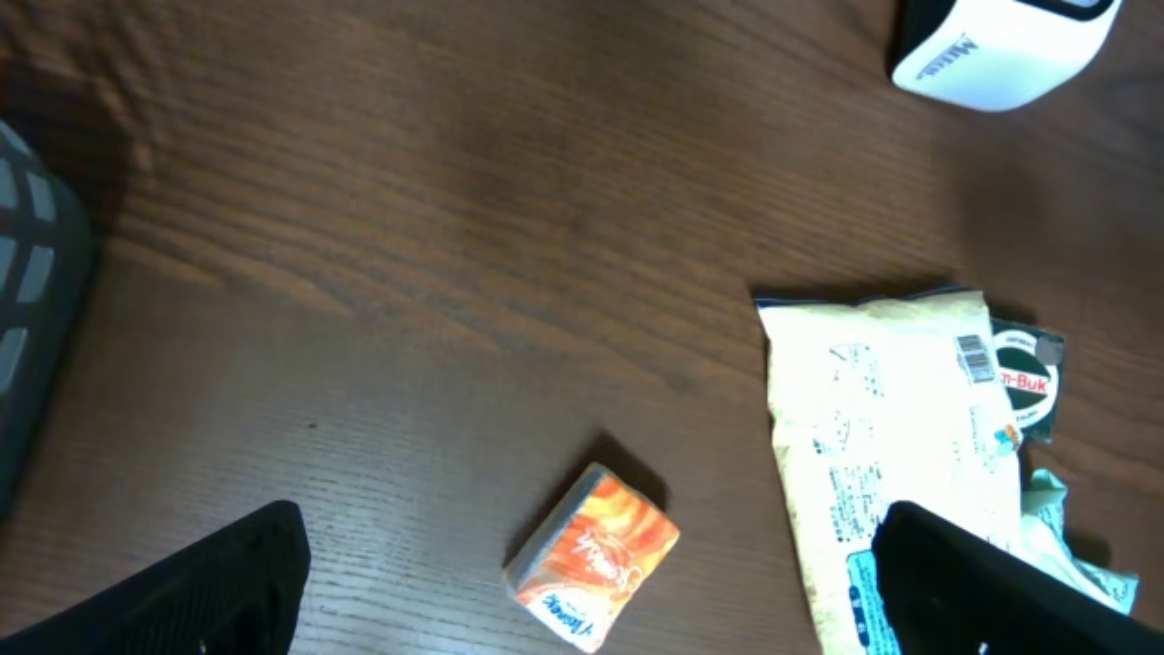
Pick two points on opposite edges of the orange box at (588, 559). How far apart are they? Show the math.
Real size: about 7.3 cm
Opposite edges: (542, 621), (638, 493)
Apparent size = sqrt((638 - 542)^2 + (621 - 493)^2) = 160 px
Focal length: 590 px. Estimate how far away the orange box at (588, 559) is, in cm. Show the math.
Distance = focal length * real size / apparent size = 590 * 7.3 / 160 = 26.9 cm
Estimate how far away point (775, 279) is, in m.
0.326
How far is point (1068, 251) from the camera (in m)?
0.365
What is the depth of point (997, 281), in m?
0.355
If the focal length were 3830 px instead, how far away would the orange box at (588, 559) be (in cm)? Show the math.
Distance = focal length * real size / apparent size = 3830 * 7.3 / 160 = 174.7 cm
